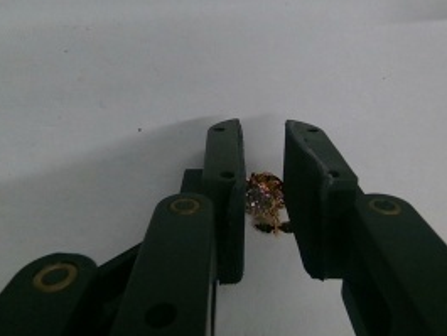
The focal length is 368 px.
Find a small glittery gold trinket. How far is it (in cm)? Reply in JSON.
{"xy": [265, 202], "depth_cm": 9.9}
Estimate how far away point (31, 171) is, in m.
0.094
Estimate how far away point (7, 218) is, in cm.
9.1
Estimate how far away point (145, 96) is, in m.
0.108
